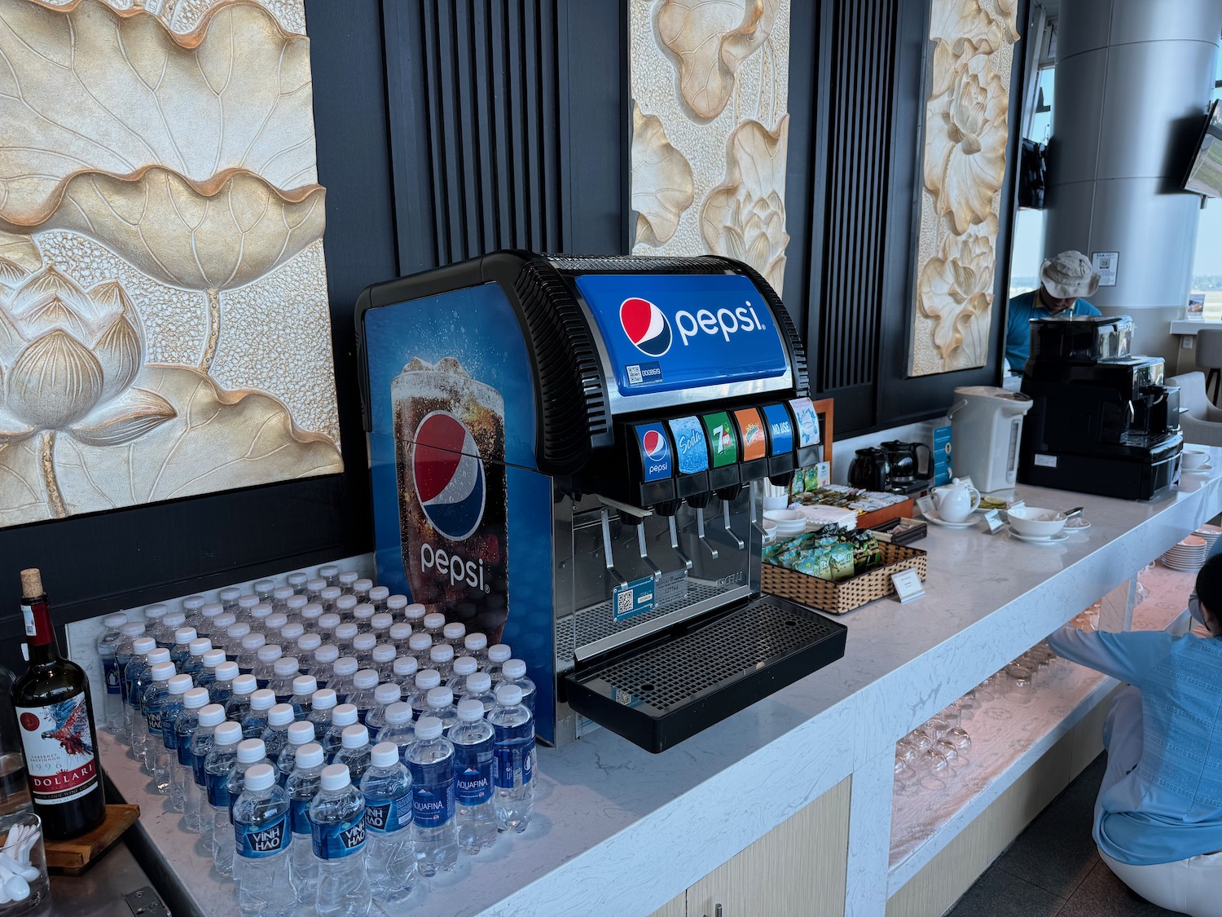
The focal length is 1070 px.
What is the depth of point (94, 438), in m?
1.709
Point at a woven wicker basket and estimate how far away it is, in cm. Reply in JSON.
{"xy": [843, 587], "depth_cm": 211.2}
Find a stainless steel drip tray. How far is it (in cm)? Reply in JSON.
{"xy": [704, 672], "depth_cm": 156.3}
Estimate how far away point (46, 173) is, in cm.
161.1
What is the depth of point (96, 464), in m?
1.719
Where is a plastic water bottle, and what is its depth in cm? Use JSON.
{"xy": [389, 826], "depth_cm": 129.7}
